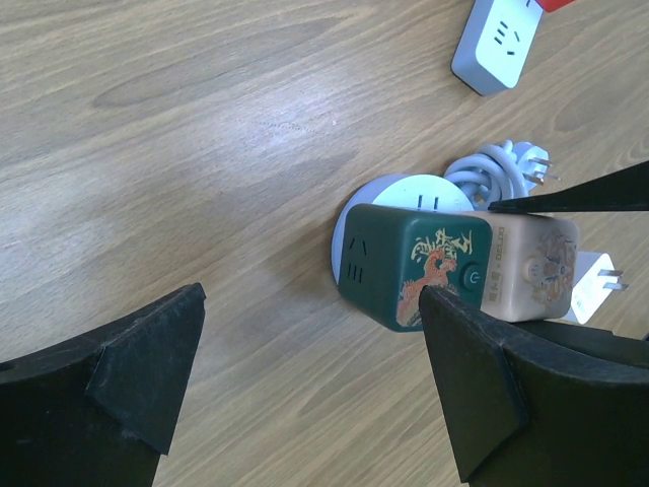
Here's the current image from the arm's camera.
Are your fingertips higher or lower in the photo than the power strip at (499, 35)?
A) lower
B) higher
A
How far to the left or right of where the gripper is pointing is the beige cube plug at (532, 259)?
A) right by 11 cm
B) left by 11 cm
A
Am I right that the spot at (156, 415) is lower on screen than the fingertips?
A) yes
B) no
A
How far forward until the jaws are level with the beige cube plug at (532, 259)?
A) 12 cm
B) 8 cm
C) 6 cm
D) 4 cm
D
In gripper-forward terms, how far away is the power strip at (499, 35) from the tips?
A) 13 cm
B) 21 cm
B
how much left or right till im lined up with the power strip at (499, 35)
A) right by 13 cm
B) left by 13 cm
A
